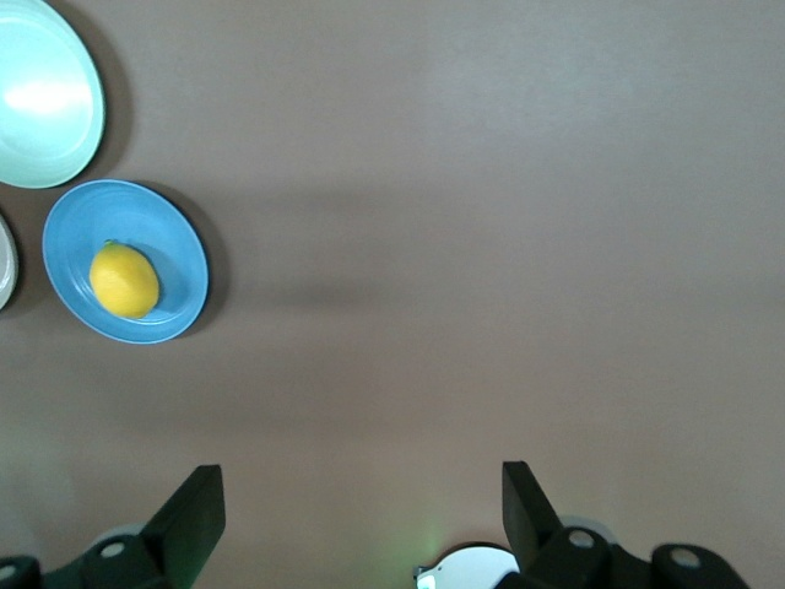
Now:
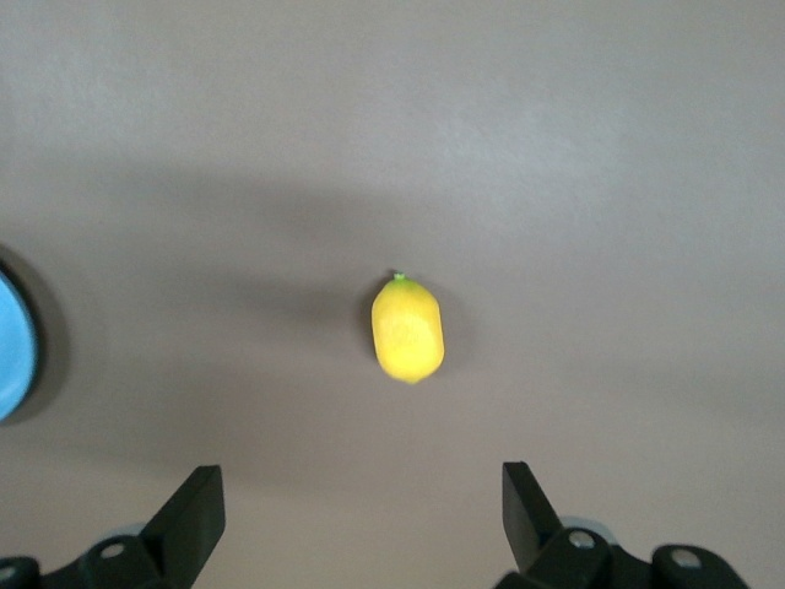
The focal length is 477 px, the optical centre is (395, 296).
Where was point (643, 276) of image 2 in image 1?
[712, 106]
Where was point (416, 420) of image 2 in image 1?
[522, 274]
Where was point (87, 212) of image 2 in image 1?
[228, 143]
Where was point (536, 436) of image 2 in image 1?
[630, 271]
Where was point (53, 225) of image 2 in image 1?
[203, 159]
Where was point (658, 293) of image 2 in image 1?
[728, 120]
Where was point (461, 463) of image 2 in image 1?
[566, 306]
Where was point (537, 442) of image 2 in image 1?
[632, 277]
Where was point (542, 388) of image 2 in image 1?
[630, 226]
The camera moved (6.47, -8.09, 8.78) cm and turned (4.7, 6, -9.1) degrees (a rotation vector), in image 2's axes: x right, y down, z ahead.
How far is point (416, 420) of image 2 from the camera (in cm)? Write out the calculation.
Same point in image 1: (522, 274)
Lens distortion: small
With the camera's turn undone = (522, 274) rotated by (-4.7, -6, 9.1) degrees = (469, 329)
Disparity in y = 329 - 420 = -91 px
Pixels from centre = 329 - 296 = 33 px
Depth = (focal length * move down - pixels from centre * move ahead) / disparity = (477 * (-8.09) - 33 * 8.78) / (-91) = (-3858.93 - 289.74) / (-91) = -4148.67 / (-91) = 45.6 cm
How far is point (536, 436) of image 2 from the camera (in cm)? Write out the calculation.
Same point in image 1: (630, 271)
Lens distortion: small
With the camera's turn undone = (630, 271) rotated by (-4.7, -6, 9.1) degrees = (569, 342)
Disparity in y = 342 - 436 = -94 px
Pixels from centre = 342 - 296 = 46 px
Depth = (focal length * move down - pixels from centre * move ahead) / disparity = (477 * (-8.09) - 46 * 8.78) / (-94) = (-3858.93 - 403.88) / (-94) = -4262.81 / (-94) = 45.3 cm
